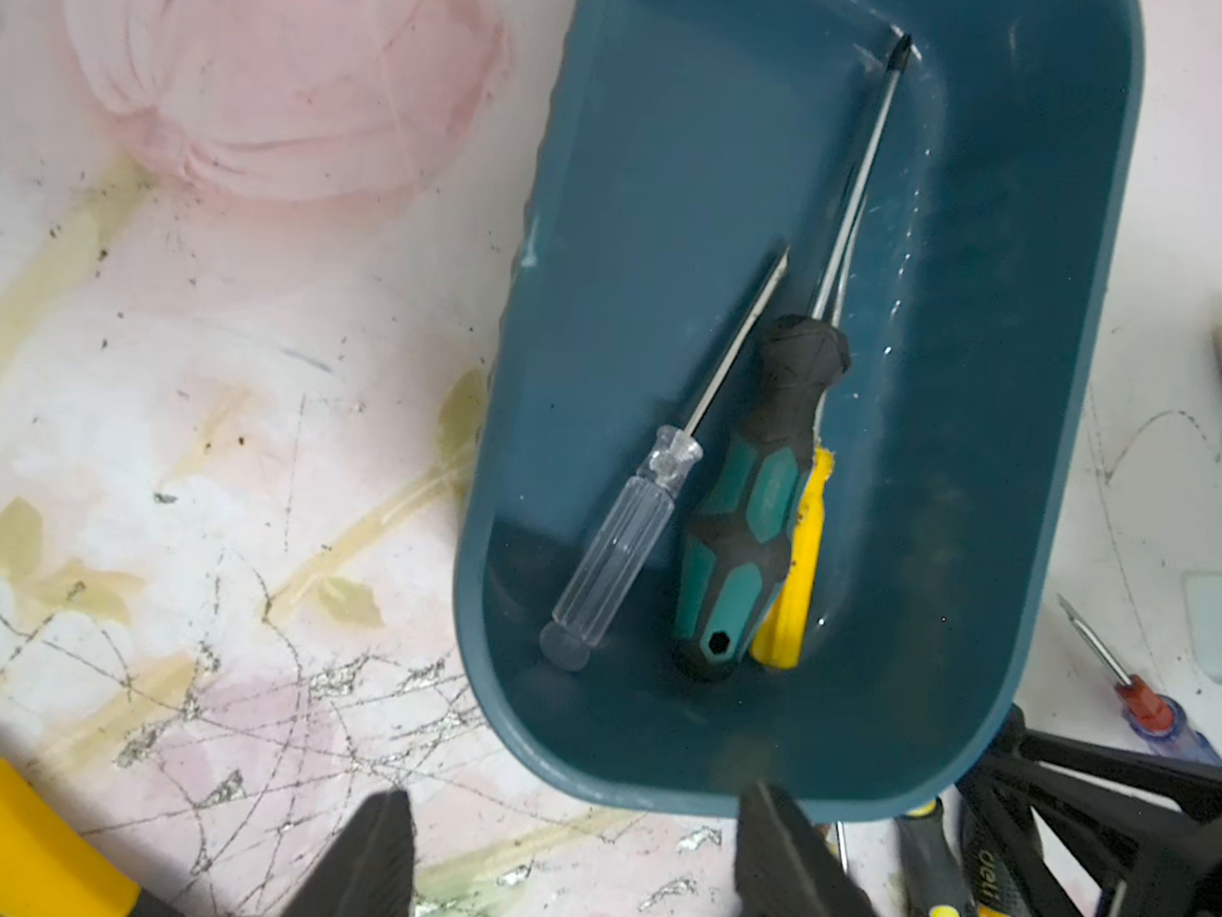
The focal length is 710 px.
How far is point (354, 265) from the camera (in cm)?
19.8
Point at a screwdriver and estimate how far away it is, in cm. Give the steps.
Position in the image: (738, 527)
Endpoints: (762, 344), (846, 369)
Size in pixels = √((846 - 762)² + (369 - 344)²) = 88 px
True size ≈ 2.7 cm
Depth = focal length × true size / size in pixels = 710 × 2.7 / 88 = 21.8 cm
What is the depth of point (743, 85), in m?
0.230
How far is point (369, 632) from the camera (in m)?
0.205
